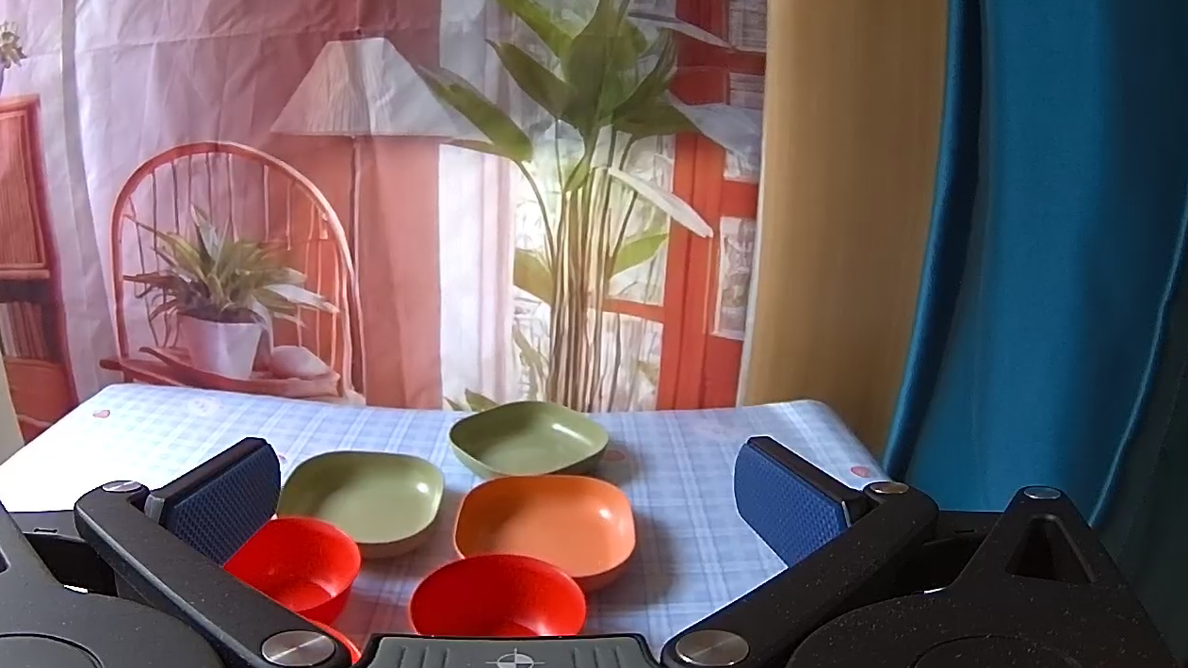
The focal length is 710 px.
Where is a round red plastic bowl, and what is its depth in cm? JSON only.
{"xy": [484, 594], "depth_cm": 48.2}
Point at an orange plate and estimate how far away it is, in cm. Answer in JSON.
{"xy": [574, 522], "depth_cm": 60.9}
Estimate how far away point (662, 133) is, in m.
0.823
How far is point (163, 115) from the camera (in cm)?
91.1
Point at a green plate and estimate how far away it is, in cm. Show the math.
Position in the image: (521, 436)
Endpoints: (452, 442), (607, 433)
Size in the image = √((607 − 452)² + (442 − 433)²) = 155 px
Actual size ≈ 16.4 cm
Depth = focal length × actual size / size in the image = 710 × 16.4 / 155 = 75.1 cm
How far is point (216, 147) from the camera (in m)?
0.909
